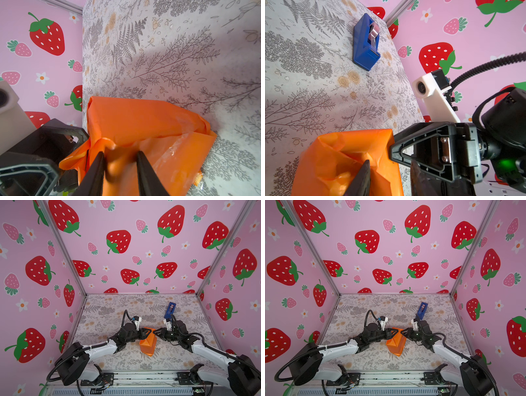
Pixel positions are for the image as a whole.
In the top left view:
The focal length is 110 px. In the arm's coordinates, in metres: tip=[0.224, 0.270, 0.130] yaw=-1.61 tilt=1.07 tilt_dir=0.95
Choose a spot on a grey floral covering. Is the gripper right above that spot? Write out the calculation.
Grey floral covering: pixel (186, 51)
Spot straight below the gripper: (191, 135)
Error right in the image ≈ -0.003 m
Error up in the image ≈ 0.118 m
Image right, in the arm's axes = (cos(yaw), sin(yaw)) = (cos(-1.61), sin(-1.61)) = (-0.039, -0.999)
Image up, in the arm's axes = (-sin(yaw), cos(yaw)) = (0.999, -0.039)
Move = error right × image right + error up × image up = -0.003 × (-0.039, -0.999) + 0.118 × (0.999, -0.039) = (0.118, -0.002) m
Target = tip + move = (0.224, 0.270) + (0.118, -0.002) = (0.342, 0.268) m
Distance to move = √(0.118² + (-0.002)²) = 0.118 m
Lined up (within 0.02 m)? 0.118 ≥ 0.02, so no
